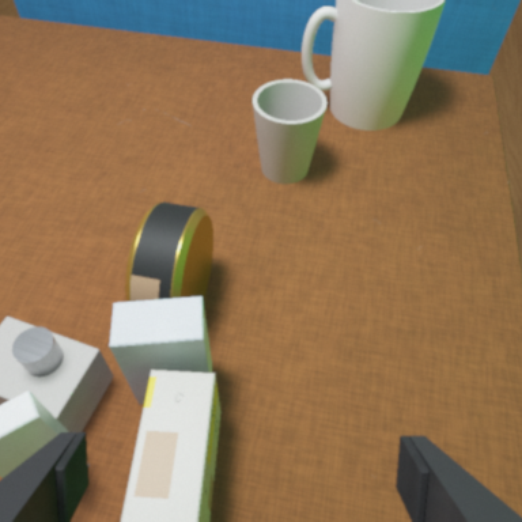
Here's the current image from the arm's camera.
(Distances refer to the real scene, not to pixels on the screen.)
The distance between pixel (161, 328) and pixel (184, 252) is 5.3 cm.
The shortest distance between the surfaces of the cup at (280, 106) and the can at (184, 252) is 9.7 cm.
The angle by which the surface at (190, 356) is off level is 90°.
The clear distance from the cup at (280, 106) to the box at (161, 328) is 17.4 cm.
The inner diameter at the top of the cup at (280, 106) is 5.4 cm.
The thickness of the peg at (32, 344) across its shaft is 2.3 cm.
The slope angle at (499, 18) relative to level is 90°.
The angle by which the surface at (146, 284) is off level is 52°.
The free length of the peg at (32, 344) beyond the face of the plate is 1.9 cm.
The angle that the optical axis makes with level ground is 53°.
